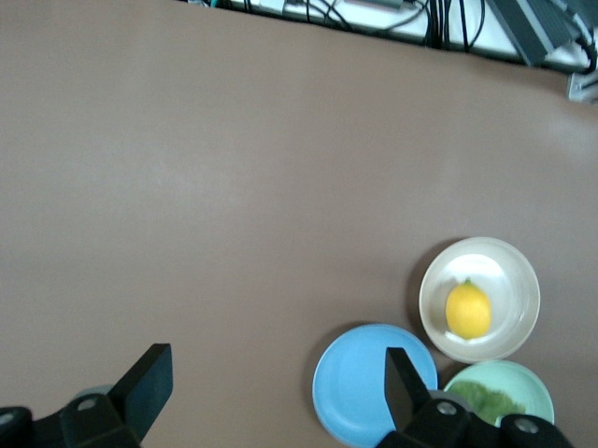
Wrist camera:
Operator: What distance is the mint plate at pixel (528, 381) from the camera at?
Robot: About 57.9 cm from the camera.
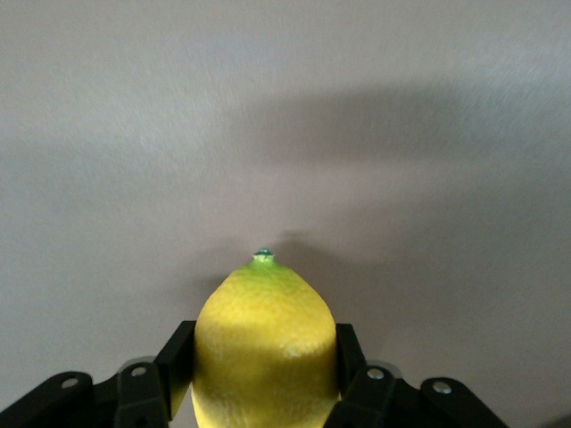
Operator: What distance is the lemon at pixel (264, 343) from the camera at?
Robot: About 11.9 cm from the camera.
